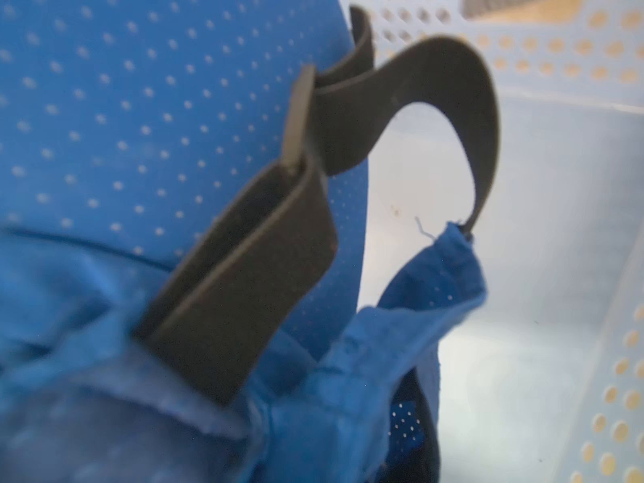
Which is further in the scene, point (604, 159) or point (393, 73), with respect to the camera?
point (604, 159)

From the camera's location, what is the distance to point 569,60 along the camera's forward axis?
6.59 inches

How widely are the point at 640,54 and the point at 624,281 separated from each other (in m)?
0.11

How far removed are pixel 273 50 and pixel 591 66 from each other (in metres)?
0.20

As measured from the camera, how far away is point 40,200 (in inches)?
1.84

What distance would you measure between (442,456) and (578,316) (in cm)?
11.1

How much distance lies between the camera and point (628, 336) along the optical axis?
0.473 feet

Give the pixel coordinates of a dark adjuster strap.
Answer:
(440, 104)

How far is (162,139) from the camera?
55 millimetres

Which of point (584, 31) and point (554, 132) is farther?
point (554, 132)

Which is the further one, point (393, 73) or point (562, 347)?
point (562, 347)

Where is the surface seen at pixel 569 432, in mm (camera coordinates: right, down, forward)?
(134, 96, 141)

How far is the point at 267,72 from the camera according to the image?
0.07 metres

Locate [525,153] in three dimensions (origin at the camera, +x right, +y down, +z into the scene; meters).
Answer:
(0.140, -0.056, 0.191)

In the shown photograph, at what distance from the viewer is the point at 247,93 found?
66 millimetres

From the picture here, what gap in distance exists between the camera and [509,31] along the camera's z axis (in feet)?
0.57

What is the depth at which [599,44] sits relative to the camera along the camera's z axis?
15.4cm
